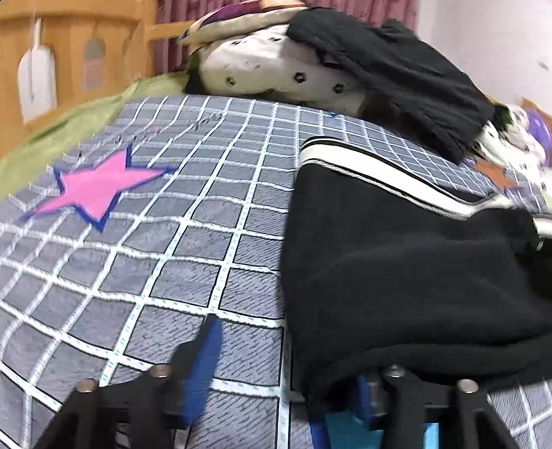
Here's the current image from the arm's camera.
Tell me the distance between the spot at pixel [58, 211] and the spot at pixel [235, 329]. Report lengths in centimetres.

~21.7 centimetres.

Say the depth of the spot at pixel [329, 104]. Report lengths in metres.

~0.563 metres.

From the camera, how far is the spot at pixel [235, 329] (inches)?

~5.0 inches.

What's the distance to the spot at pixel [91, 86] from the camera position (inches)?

~21.1 inches.

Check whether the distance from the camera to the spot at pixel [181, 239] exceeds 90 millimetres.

Yep.

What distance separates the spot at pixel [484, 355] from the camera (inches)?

~2.9 inches.

